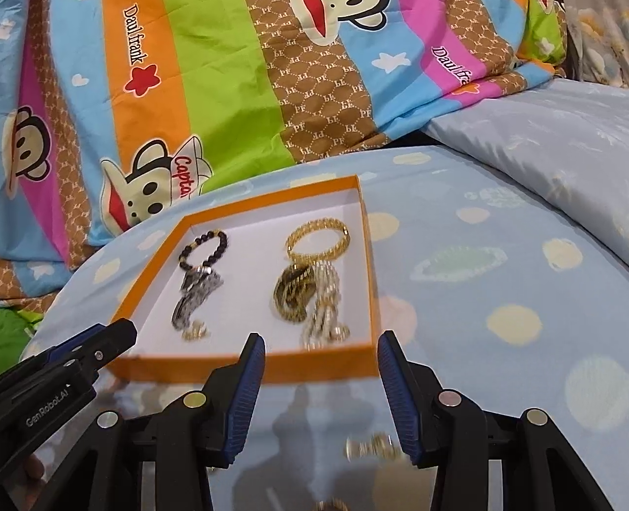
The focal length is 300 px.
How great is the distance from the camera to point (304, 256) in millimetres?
249

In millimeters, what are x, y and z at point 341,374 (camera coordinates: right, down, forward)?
(14, 62, 150)

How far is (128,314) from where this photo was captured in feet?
0.745

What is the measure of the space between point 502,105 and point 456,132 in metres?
0.142

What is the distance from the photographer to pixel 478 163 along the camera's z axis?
327mm

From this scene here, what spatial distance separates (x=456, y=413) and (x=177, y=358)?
14.9cm

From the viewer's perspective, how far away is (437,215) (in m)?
0.259

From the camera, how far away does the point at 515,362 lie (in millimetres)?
129

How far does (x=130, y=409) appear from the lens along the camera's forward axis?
0.552ft

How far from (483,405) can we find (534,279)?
0.102 metres

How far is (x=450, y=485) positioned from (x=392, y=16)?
2.087ft

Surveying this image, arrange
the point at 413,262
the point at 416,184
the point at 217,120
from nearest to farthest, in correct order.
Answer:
the point at 413,262, the point at 416,184, the point at 217,120

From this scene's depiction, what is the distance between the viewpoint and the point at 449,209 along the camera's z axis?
26.2 centimetres

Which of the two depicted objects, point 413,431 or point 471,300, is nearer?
point 413,431

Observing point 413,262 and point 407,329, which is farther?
point 413,262

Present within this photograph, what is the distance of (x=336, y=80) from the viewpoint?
0.434m

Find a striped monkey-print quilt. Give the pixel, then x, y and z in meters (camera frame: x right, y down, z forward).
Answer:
(221,83), at (-0.154, -0.284, 0.428)

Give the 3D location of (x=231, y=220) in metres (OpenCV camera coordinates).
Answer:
(-0.095, -0.041, 0.336)
